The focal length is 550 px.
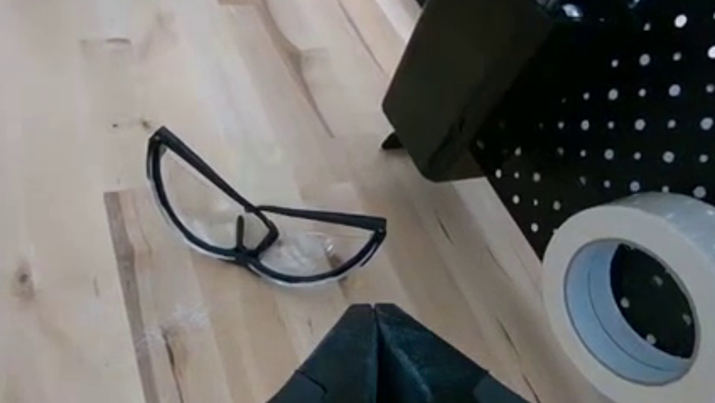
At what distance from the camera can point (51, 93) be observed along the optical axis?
38.1 centimetres

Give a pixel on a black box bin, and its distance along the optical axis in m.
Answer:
(471, 59), 0.312 m

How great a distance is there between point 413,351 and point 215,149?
0.341m

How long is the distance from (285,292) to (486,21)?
19.5 cm

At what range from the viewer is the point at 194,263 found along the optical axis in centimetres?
33.3

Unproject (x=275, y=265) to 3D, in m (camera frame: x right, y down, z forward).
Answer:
(-0.054, 0.042, 0.351)

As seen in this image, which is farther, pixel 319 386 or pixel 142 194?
pixel 142 194

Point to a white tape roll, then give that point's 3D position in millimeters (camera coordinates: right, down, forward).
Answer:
(665, 302), at (177, 59, 322)

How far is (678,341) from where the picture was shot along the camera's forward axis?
0.317 metres

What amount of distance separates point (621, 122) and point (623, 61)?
0.035m

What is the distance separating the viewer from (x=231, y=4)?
20.19 inches

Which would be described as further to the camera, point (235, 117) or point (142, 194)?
point (235, 117)

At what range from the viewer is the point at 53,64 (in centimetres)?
39.8

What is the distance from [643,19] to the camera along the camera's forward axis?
320 mm

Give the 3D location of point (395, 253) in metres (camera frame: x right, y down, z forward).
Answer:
(0.026, 0.037, 0.388)

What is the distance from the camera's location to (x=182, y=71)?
43.7 centimetres

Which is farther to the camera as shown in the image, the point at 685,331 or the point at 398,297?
the point at 398,297

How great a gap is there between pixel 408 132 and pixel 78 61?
25.8 cm

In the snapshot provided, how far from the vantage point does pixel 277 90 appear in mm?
459
